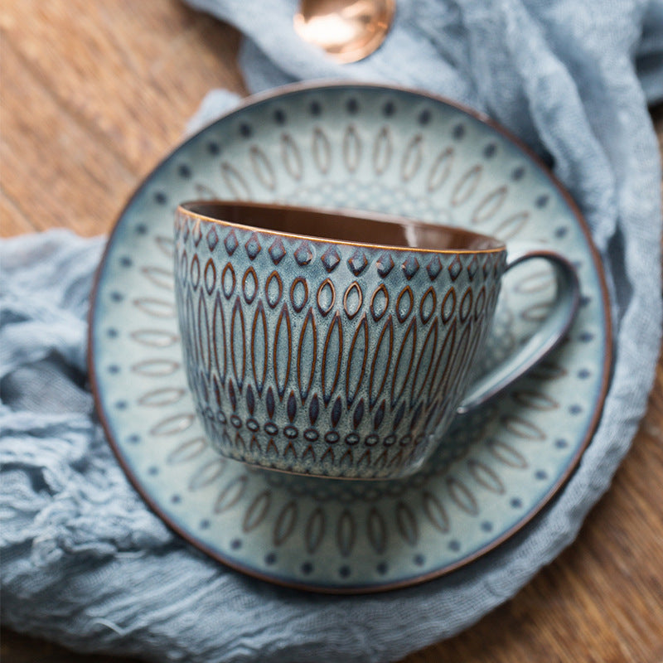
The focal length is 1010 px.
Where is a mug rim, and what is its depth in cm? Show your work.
Position in the image: (343, 214)
Edges: (179, 206), (505, 244)
Span in pixels = sqrt((505 - 179)^2 + (244 - 206)^2) = 328 px
Real span ≈ 9.6 cm
Distance from the camera = focal length * real span / span in pixels = 1010 * 9.6 / 328 = 29.6 cm
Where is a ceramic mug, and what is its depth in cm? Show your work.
Position in the image: (341, 333)
Edges: (181, 326), (559, 340)
Span in pixels = sqrt((559 - 181)^2 + (340 - 326)^2) = 378 px
Real span ≈ 9.8 cm
Distance from the camera = focal length * real span / span in pixels = 1010 * 9.8 / 378 = 26.2 cm
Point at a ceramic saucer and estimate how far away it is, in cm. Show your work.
Position in the image: (379, 180)
Edges: (301, 586), (396, 89)
Span in pixels = sqrt((396 - 301)^2 + (586 - 89)^2) = 506 px
Real span ≈ 15.9 cm
Distance from the camera = focal length * real span / span in pixels = 1010 * 15.9 / 506 = 31.7 cm
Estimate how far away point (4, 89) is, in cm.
34.4
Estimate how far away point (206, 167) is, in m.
0.32
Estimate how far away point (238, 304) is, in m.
0.26
